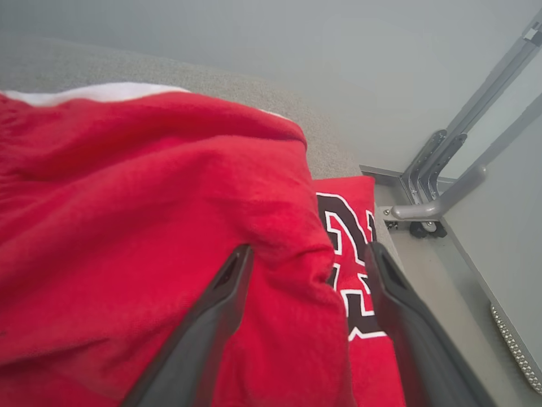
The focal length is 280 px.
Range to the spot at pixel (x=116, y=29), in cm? Looks like 48.0 cm.
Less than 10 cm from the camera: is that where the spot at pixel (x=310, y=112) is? no
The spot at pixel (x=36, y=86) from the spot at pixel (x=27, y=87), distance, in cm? My estimate is 0.6 cm.
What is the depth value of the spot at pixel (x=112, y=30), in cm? Estimated at 48.0 cm.
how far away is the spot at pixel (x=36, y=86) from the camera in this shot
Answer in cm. Estimated at 23.4 cm.
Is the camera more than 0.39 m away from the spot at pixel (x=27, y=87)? no
